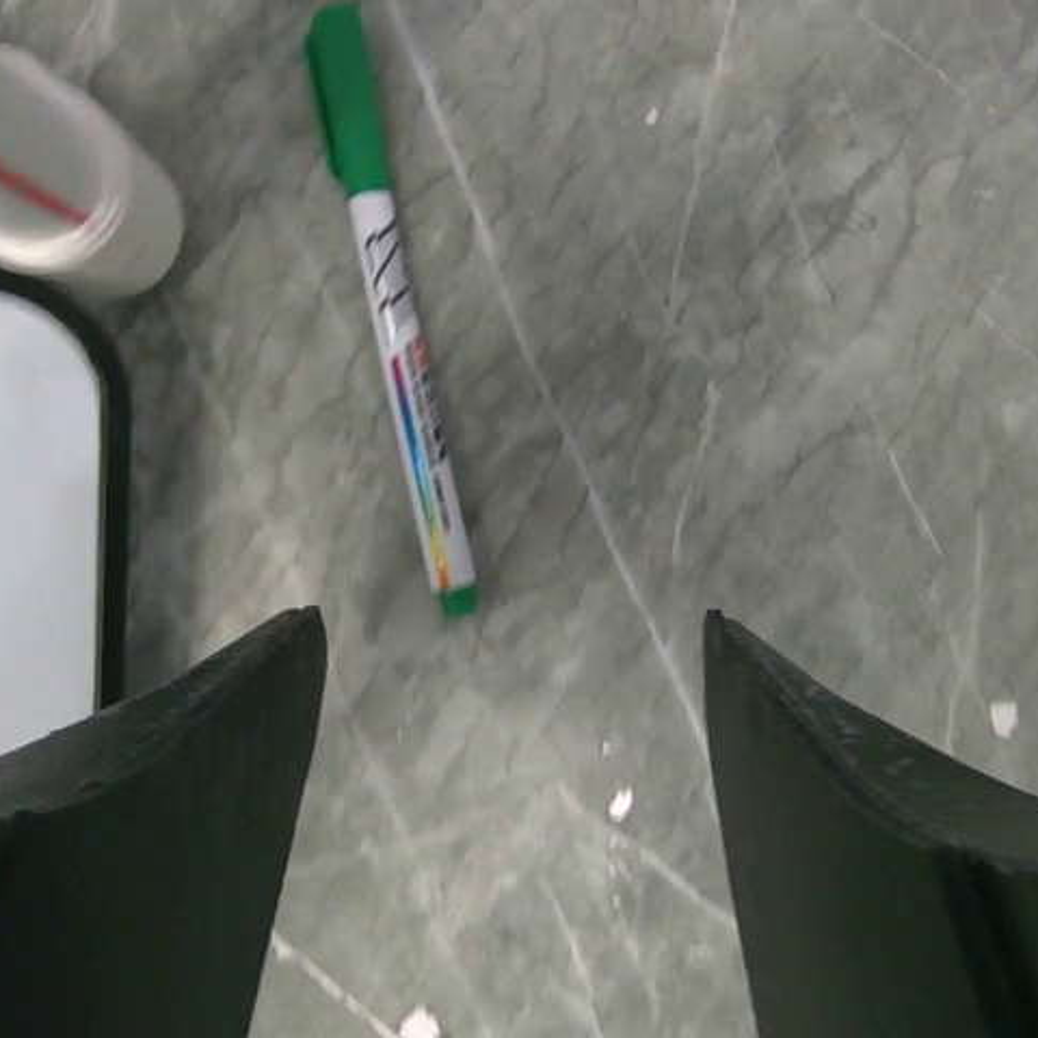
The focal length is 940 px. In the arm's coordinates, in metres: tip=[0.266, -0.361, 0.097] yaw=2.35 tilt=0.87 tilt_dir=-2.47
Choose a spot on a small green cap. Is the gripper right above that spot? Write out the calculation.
Small green cap: at (459, 600)
Spot straight below the gripper: (483, 586)
Error right in the picture ~ -0.006 m
Error up in the picture ~ -0.003 m
Picture right, in the arm's axes = (cos(yaw), sin(yaw)) = (cos(2.35), sin(2.35)) = (-0.703, 0.711)
Picture up, in the arm's axes = (-sin(yaw), cos(yaw)) = (-0.711, -0.703)
Move = error right * picture right + error up * picture up = -0.006 * (-0.703, 0.711) + (-0.003) * (-0.711, -0.703) = (0.006, -0.002) m
Target = tip + move = (0.266, -0.361) + (0.006, -0.002) = (0.272, -0.363) m
Distance to move = sqrt(0.006**2 + (-0.002)**2) = 0.006 m
Lined up (within 0.02 m)? 0.006 < 0.02, so yes
